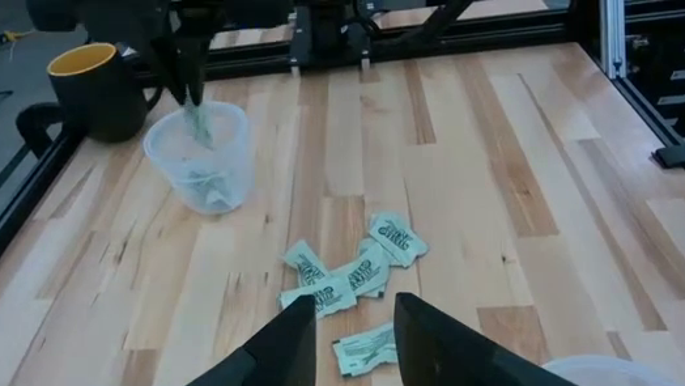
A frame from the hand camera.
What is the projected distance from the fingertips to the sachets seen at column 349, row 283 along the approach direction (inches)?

I'd say 9.6 inches.

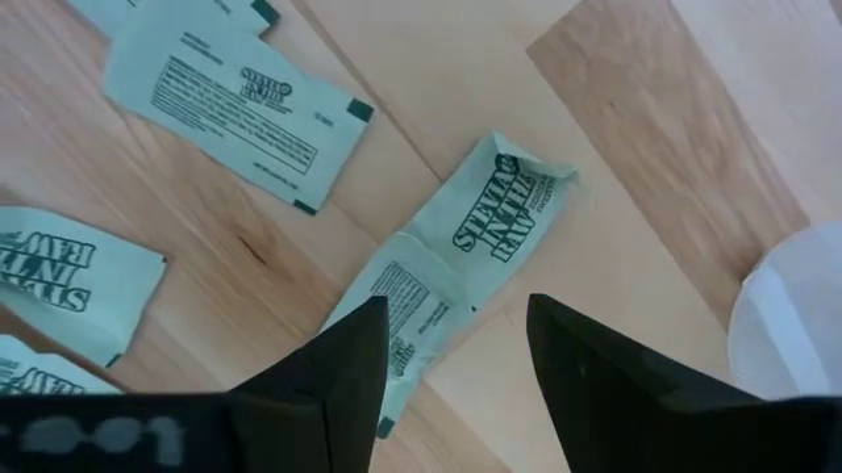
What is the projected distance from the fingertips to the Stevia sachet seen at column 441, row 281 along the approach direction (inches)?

I'd say 0.7 inches.

